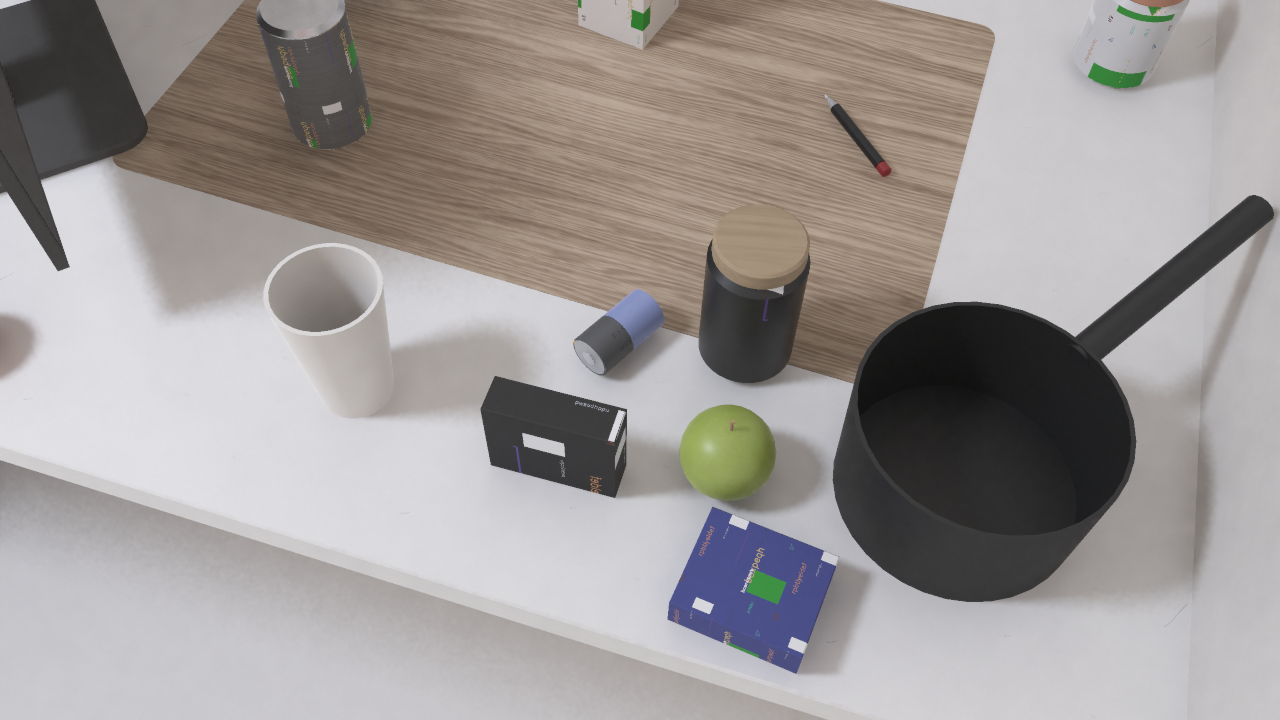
| the box at pixel (x=753, y=589) ↔ the jar at pixel (x=753, y=292) distance | 18.6 cm |
| further back: the can at pixel (x=316, y=70) or the box at pixel (x=753, y=589) | the can |
| camera range to the jar at pixel (x=753, y=292) | 72.8 cm |
| the spot at (x=1065, y=391) vs the spot at (x=478, y=713) nearer camera | the spot at (x=1065, y=391) |
| distance from camera to the spot at (x=696, y=605) | 69.0 cm |
